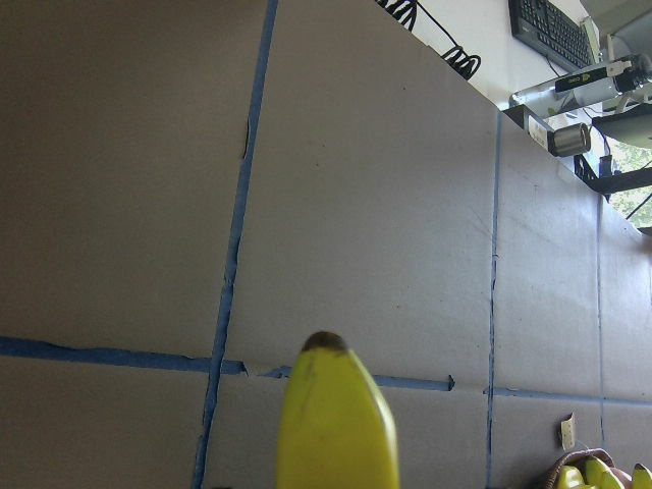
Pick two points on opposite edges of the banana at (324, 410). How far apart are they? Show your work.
Real size ≈ 3.0 cm
Edges: (282, 410), (389, 410)
Size in the image = 389 - 282 = 107 px
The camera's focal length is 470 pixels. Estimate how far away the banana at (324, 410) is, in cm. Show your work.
Distance = focal length · real size / size in the image = 470 · 3.0 / 107 = 13.2 cm
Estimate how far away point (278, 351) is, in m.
0.38
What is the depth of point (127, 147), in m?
0.32
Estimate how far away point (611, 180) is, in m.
1.07
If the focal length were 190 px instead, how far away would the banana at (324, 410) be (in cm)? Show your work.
Distance = focal length · real size / size in the image = 190 · 3.0 / 107 = 5.3 cm
